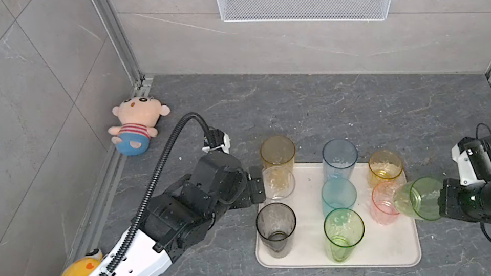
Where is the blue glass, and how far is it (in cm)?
(340, 155), 86.5 cm
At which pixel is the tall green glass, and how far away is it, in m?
(341, 230), 0.767 m
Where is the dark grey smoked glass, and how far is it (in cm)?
(275, 231), 88.7 cm
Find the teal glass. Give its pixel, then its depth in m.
(336, 193), 0.963 m
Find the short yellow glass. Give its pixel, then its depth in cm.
(387, 165), 95.6 cm
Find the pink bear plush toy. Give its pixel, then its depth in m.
(139, 117), 1.038 m
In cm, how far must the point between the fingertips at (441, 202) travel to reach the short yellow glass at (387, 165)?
22.4
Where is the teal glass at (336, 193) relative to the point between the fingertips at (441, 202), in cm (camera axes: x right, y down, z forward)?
-18.7, 3.3, 22.0
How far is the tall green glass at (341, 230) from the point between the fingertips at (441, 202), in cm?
20.7
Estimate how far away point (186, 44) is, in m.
1.169
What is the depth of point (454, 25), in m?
1.127
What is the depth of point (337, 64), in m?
1.245
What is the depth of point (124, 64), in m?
1.198
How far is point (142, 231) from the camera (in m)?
0.492
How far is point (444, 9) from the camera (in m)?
1.089
